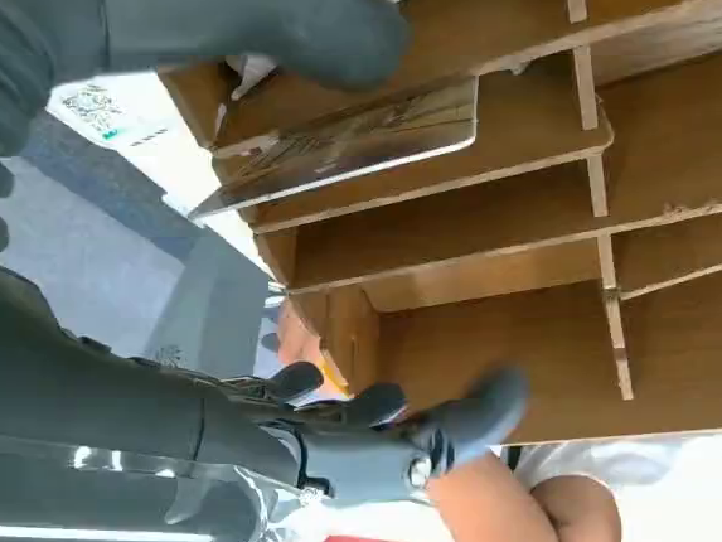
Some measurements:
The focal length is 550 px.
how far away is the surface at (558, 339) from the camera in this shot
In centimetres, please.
21.1
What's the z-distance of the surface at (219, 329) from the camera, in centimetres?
133.3
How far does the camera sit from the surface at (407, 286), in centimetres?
23.2
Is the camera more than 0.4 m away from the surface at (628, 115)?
Nope
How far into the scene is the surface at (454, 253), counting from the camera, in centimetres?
16.2
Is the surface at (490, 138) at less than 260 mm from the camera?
Yep
